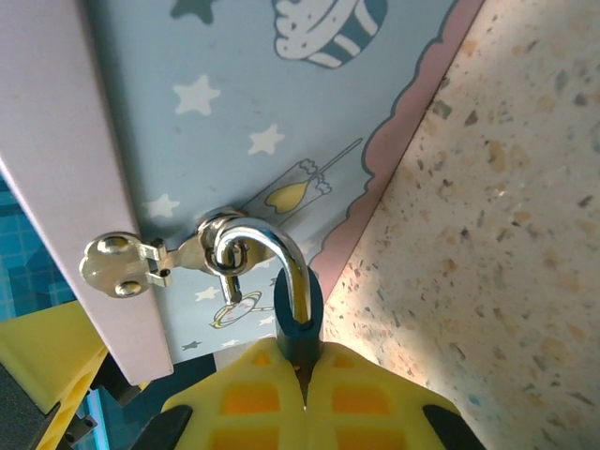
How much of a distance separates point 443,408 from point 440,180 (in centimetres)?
4.3

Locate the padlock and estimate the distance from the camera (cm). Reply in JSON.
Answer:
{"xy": [300, 323], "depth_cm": 8.0}

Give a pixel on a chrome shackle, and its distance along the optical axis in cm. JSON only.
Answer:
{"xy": [290, 255], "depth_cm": 7.5}

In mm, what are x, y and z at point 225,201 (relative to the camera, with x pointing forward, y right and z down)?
(78, -16, -6)

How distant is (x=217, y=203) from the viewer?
0.078 meters

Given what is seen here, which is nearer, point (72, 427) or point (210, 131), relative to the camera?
point (210, 131)

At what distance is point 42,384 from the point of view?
4.60 inches

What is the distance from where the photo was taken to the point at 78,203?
6.4 cm

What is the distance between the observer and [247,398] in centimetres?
7.0

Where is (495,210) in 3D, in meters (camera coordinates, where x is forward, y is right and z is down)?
(0.066, 0.035, -0.003)

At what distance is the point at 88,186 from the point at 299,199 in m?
0.043

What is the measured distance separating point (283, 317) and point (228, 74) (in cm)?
5.1

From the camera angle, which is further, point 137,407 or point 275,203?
point 137,407

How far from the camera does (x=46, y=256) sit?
63.4 cm

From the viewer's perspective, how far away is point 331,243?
109mm

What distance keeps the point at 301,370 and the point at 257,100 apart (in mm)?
56

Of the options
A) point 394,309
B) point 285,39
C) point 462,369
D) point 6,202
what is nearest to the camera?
point 285,39

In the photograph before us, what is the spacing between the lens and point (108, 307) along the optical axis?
92 mm

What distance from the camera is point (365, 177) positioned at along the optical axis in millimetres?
88
